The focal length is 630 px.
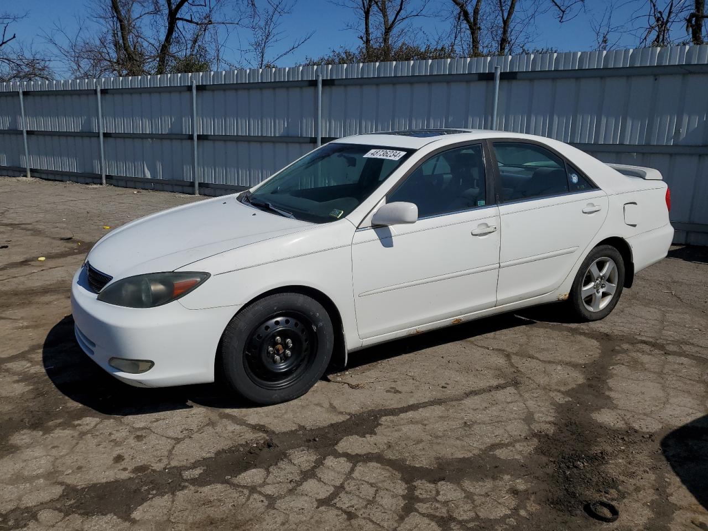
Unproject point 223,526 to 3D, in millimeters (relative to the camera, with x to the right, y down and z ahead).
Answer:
(-572, 1142, 2754)

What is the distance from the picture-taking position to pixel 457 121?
32.8ft

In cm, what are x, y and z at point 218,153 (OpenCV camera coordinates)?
(-277, -228, 1284)

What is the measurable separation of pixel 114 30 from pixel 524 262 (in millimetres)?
25024

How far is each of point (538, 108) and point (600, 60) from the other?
1050 millimetres

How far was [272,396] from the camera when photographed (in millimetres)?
3779

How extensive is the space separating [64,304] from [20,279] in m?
1.23

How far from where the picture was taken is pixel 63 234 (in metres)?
9.07

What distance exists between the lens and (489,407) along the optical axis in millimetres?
3883

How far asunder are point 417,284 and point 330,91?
7805 millimetres

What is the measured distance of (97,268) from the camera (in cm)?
386

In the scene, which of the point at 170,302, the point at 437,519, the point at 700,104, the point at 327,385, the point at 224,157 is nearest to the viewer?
the point at 437,519

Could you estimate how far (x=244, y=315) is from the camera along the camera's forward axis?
3.55m

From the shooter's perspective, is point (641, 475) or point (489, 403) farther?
point (489, 403)

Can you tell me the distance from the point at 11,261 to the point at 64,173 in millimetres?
9288

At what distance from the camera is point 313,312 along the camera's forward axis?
376cm

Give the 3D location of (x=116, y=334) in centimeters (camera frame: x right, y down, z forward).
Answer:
(-129, 38, 341)

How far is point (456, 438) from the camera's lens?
138 inches

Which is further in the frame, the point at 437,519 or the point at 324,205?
the point at 324,205

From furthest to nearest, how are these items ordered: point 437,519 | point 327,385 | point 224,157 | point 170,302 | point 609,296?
point 224,157 → point 609,296 → point 327,385 → point 170,302 → point 437,519

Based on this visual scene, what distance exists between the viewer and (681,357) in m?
4.72

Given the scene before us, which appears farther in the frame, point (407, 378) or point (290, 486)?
point (407, 378)

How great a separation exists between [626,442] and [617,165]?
3250 millimetres
